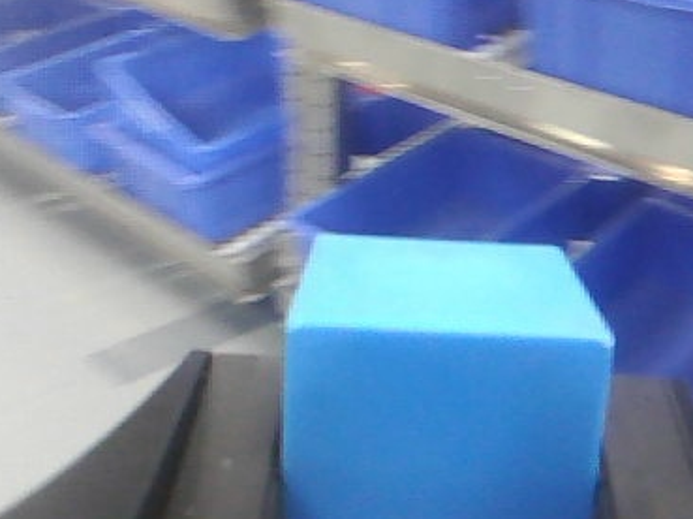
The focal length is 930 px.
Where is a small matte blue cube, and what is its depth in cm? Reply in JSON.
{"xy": [451, 363], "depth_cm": 9.7}
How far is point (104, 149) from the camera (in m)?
2.082
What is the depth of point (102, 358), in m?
1.814
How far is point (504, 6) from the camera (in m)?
1.410
